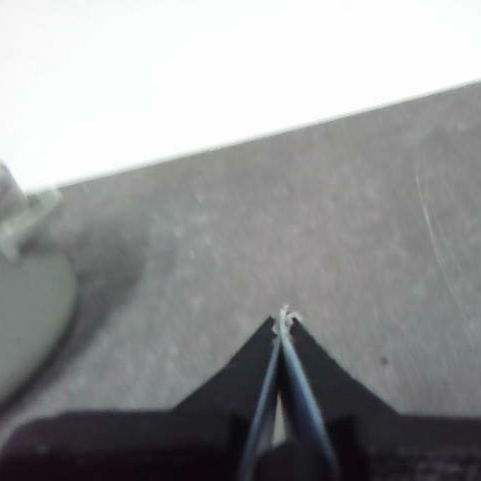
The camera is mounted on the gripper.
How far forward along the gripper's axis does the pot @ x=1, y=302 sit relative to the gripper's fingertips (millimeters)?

177 millimeters

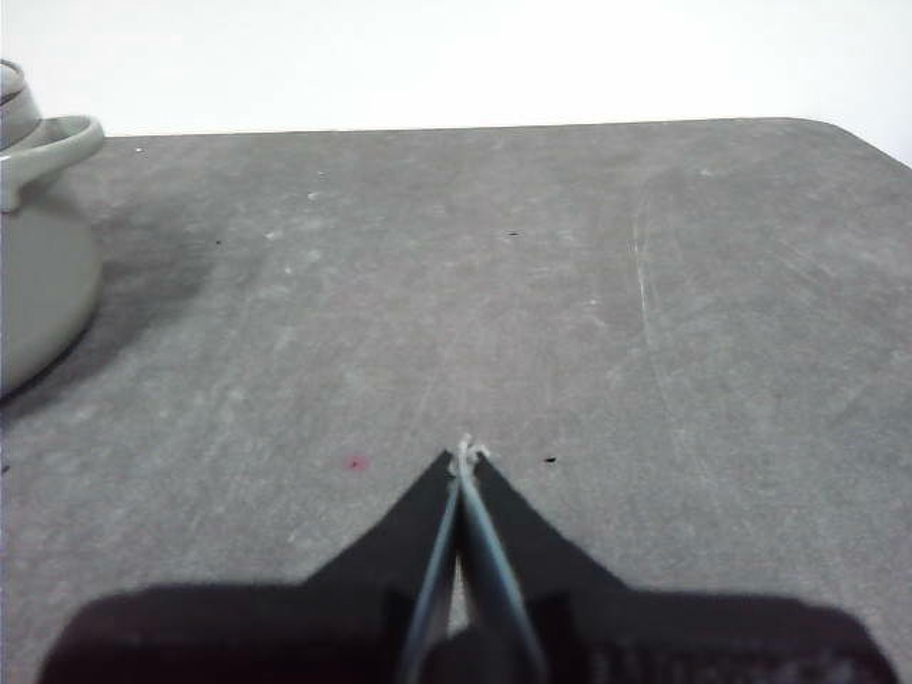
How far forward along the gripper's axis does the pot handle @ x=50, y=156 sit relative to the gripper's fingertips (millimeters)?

193 millimeters

